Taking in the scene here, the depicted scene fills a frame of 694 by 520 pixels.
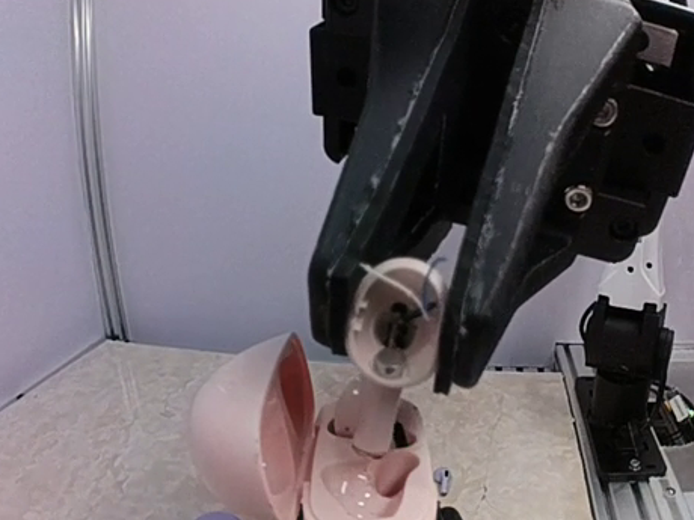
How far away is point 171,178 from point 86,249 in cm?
20.1

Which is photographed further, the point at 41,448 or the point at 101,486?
the point at 41,448

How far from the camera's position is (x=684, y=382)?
0.573 metres

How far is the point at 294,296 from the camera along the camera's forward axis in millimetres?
806

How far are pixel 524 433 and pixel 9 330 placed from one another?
27.39 inches

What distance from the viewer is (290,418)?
86 millimetres

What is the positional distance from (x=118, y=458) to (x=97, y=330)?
16.16 inches

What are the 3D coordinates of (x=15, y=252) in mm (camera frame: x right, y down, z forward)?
(-483, -12, 676)

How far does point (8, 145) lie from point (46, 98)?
0.361 ft

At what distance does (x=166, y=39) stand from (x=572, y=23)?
0.790 metres

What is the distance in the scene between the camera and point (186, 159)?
79.0 cm

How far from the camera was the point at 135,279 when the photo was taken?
0.875 meters

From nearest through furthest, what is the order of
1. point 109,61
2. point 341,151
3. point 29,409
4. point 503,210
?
point 503,210 → point 341,151 → point 29,409 → point 109,61

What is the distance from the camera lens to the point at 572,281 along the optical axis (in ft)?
2.344

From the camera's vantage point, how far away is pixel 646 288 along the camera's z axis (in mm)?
475

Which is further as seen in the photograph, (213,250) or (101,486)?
(213,250)

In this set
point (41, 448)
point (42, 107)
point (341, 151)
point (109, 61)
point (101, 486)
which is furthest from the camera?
point (109, 61)

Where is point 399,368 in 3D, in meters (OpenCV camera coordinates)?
(0.007, 0.015, 0.071)

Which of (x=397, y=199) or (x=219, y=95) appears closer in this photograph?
(x=397, y=199)

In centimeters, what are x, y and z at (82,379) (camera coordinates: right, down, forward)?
(-38.1, 16.9, 68.9)

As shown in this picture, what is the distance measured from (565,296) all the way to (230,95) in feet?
1.853

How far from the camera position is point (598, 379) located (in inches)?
20.04

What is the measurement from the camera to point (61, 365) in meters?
0.771
